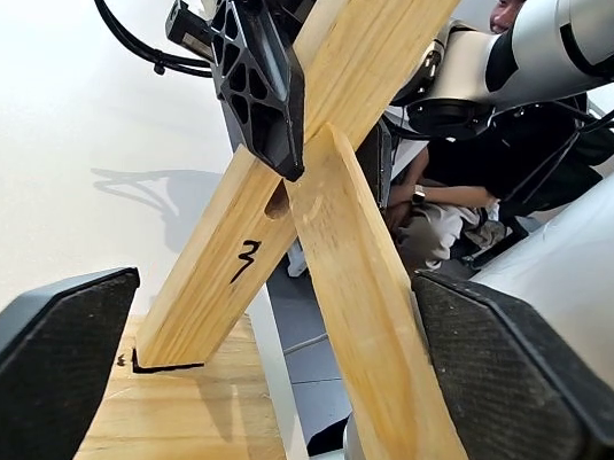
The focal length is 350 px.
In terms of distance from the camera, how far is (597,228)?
191mm

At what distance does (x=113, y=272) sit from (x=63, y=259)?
0.481 feet

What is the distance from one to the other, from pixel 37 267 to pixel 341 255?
0.586 ft

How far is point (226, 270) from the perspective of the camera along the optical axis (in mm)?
156

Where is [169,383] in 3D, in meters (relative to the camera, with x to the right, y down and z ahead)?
(-0.074, 0.083, 0.179)

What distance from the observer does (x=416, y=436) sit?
0.278 feet

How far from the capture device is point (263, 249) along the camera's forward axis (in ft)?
0.51

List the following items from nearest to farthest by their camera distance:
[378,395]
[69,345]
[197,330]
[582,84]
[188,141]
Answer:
1. [69,345]
2. [378,395]
3. [197,330]
4. [582,84]
5. [188,141]

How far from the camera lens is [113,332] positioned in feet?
0.27

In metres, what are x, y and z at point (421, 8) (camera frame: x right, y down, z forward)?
(0.037, -0.072, 0.121)

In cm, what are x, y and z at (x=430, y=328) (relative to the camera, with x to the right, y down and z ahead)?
(3.0, 2.4, 8.5)

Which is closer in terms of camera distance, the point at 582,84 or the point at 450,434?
the point at 450,434

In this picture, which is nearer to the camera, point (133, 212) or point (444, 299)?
point (444, 299)

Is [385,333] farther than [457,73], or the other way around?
[457,73]

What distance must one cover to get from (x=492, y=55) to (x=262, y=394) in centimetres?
29.3

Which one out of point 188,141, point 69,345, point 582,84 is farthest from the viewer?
point 188,141

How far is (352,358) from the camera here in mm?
104

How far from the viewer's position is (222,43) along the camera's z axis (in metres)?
0.13

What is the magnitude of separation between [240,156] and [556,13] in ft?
0.78

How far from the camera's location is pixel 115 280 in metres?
0.08

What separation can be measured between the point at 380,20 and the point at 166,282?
13.8cm

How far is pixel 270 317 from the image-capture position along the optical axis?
0.828 feet

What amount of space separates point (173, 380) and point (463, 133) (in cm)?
29.0
